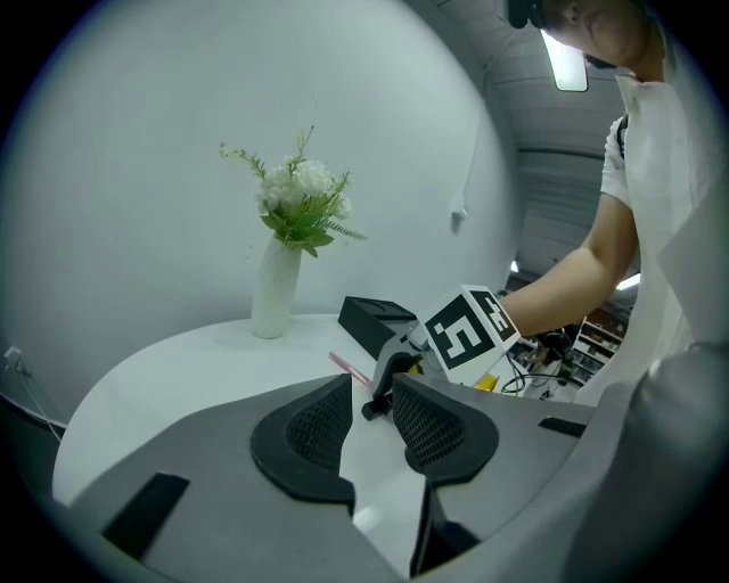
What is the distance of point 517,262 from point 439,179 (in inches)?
196.82

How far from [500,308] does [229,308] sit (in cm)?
51.7

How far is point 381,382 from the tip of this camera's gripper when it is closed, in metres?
0.144

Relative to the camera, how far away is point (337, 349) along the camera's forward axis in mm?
354

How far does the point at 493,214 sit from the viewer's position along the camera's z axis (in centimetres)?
107.9

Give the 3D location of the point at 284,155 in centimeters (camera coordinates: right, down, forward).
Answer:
(-19.4, -30.9, 31.2)

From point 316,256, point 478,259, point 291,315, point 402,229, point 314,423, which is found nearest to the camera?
point 314,423

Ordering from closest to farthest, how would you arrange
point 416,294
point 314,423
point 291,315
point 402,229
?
point 314,423, point 291,315, point 402,229, point 416,294

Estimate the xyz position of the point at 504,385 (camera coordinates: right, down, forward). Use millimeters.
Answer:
(396, 280, 394)

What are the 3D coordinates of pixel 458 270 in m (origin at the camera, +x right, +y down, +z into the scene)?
(0.535, -0.120, 0.969)

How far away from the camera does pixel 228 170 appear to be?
0.258 m

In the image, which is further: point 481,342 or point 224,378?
point 224,378

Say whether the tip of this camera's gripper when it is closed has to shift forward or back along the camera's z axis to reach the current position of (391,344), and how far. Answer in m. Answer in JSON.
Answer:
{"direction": "forward", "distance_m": 0.125}

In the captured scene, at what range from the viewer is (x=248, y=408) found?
0.060 meters

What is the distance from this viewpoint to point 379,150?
1.437 ft

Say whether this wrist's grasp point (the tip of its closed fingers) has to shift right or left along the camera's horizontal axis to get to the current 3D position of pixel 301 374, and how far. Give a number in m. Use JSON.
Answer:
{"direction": "left", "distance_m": 0.114}

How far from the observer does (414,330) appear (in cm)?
18.5

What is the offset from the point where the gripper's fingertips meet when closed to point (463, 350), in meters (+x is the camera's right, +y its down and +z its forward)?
(0.074, -0.001, 0.026)

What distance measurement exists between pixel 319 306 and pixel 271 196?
35.0 cm

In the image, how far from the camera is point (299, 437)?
0.061 metres

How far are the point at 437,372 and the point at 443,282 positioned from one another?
0.813 metres

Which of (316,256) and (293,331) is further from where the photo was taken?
(293,331)

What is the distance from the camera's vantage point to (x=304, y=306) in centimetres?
47.7

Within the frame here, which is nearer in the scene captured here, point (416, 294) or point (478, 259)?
point (416, 294)

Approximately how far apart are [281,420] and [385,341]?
0.304m

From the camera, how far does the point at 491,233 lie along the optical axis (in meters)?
1.153

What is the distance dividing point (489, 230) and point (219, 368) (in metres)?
1.534
